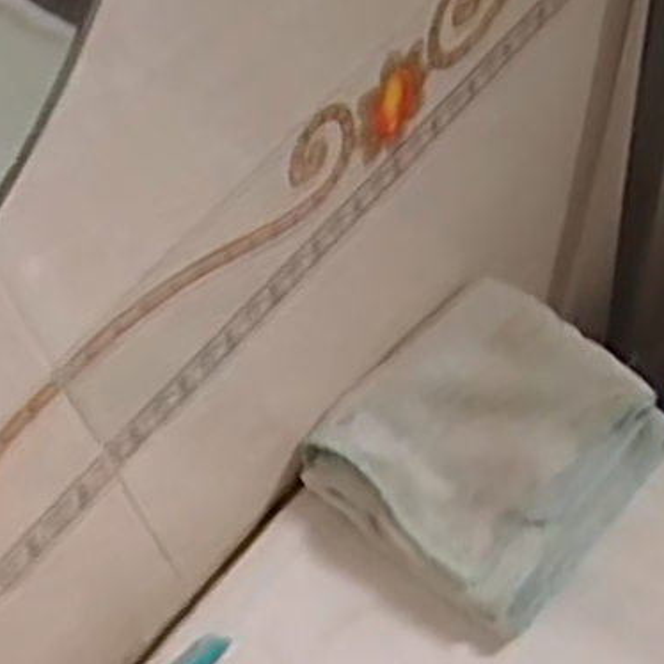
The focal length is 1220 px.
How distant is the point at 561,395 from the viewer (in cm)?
54.5

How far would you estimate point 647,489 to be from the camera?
0.538 meters

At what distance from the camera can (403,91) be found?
0.428m

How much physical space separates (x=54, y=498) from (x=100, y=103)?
138 mm

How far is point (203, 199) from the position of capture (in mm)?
369

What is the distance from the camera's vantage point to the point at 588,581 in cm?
51.9

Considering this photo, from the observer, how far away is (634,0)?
547mm

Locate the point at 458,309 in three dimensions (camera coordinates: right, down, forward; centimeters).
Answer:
(5.8, -1.0, 55.4)

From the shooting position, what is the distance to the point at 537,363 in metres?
0.544

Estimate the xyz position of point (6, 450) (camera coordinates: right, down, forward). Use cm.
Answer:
(-9.1, 3.4, 35.7)

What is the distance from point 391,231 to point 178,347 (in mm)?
166

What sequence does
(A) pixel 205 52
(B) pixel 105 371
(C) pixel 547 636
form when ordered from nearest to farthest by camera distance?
(A) pixel 205 52 < (B) pixel 105 371 < (C) pixel 547 636

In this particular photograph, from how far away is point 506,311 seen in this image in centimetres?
55.5

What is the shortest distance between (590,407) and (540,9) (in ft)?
0.570

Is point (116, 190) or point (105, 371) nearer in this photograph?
point (116, 190)

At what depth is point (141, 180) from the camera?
1.111ft

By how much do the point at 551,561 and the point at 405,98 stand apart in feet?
0.689

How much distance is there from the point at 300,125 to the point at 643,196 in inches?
12.83

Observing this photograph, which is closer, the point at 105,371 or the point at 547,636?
the point at 105,371

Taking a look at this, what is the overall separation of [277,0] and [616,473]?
285 mm

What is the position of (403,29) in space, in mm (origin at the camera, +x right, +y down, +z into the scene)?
(24, -98, 410)

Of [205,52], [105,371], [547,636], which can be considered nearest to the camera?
[205,52]
